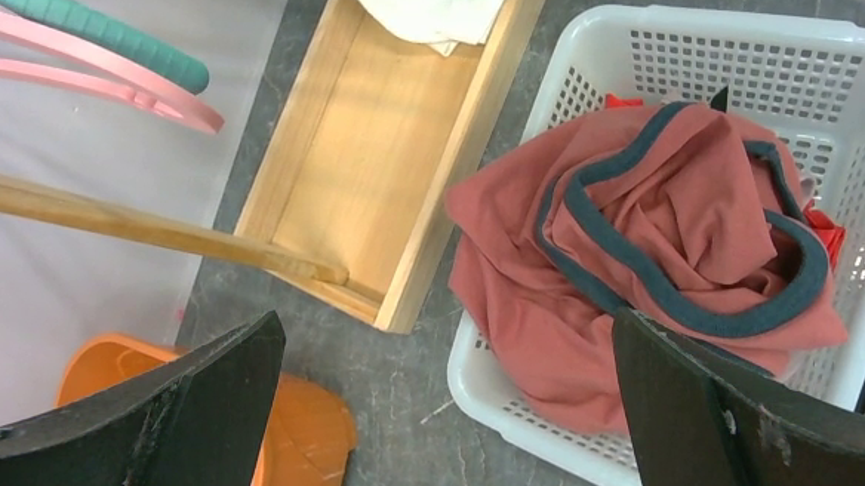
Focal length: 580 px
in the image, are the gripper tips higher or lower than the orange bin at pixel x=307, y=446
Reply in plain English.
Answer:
In the image, the gripper tips appear higher than the orange bin at pixel x=307, y=446.
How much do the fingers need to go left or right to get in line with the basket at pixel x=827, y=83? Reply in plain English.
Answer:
With respect to the gripper tips, the lateral displacement of the basket is 280 mm right.
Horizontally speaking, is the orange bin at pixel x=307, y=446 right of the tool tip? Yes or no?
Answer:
no
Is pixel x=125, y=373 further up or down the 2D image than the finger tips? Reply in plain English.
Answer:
Pixel x=125, y=373 is further down in the 2D image.
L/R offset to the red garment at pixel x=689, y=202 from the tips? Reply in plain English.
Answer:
To line the gripper up with the red garment at pixel x=689, y=202, it needs to move 150 mm right.
